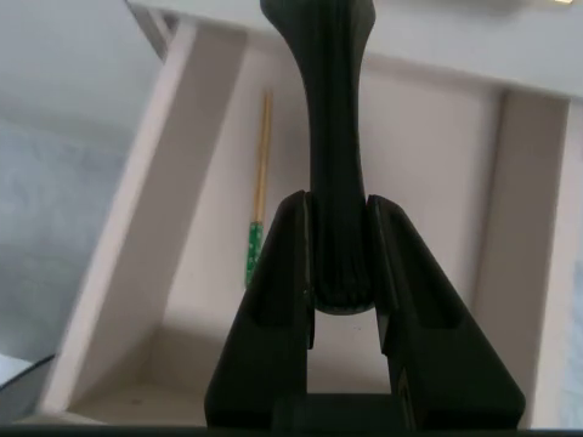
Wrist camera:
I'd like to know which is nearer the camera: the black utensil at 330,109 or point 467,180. the black utensil at 330,109
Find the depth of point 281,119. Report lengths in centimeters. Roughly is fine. 48 cm
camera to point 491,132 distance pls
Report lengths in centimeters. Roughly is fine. 46 cm
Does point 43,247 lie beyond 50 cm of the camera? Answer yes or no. yes
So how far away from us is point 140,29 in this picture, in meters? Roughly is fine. 0.35 m
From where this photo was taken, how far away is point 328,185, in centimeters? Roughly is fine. 13 cm
